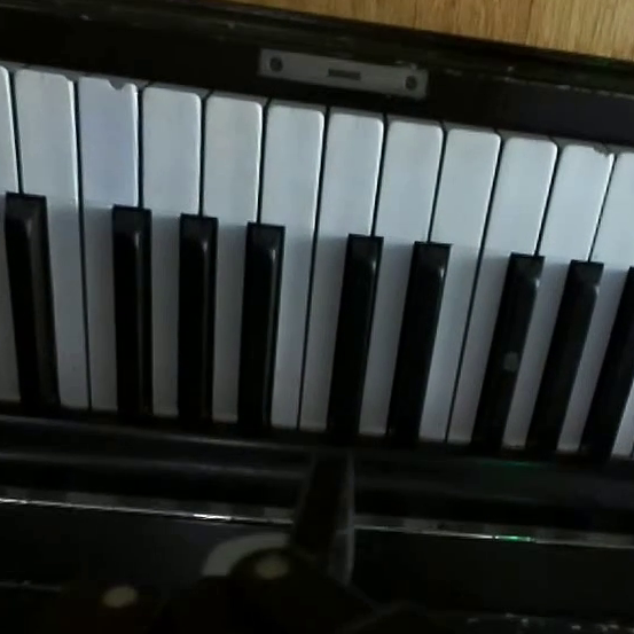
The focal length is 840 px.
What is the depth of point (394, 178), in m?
0.344
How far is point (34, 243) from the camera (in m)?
0.339
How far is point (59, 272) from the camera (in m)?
0.353
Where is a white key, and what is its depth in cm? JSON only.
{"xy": [355, 131], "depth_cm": 33.3}
